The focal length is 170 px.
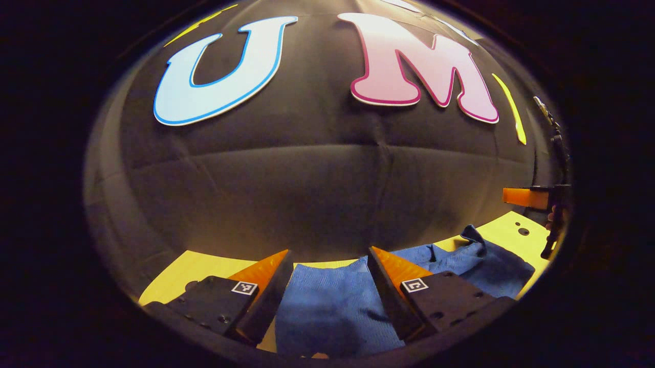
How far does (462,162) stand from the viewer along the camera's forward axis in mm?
237

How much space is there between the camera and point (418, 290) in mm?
60

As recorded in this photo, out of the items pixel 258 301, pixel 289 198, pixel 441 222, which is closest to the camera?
pixel 258 301

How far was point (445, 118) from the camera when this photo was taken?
0.681 feet

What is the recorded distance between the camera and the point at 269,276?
3.66 inches

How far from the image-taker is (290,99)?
0.621ft

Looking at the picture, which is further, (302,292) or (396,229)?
(396,229)

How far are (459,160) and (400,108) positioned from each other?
0.167m

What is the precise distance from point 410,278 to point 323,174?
0.184 meters

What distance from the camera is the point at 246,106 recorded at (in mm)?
186

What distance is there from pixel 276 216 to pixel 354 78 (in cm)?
26.5

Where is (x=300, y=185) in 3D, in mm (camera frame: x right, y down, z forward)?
(-38, -2, 231)

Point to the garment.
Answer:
(327,306)

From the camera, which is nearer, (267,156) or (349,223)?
(267,156)

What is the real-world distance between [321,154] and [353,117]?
74 millimetres

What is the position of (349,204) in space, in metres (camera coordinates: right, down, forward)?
(0.036, 0.030, 0.255)

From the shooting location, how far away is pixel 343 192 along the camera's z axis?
24.7 centimetres

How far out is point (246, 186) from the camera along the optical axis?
0.223m
